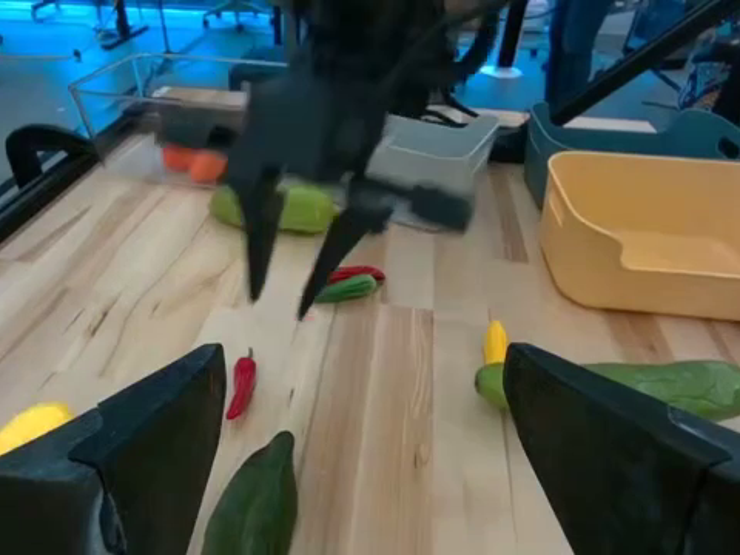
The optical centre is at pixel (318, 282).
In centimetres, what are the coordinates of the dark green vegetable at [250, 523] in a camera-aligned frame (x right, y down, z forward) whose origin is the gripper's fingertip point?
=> (-4.3, 9.7, 13.0)
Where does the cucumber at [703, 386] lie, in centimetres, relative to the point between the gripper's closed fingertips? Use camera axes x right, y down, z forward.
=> (21.8, 4.2, 18.4)
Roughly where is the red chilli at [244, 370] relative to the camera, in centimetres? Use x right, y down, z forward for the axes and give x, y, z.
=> (-5.1, 6.0, 34.0)
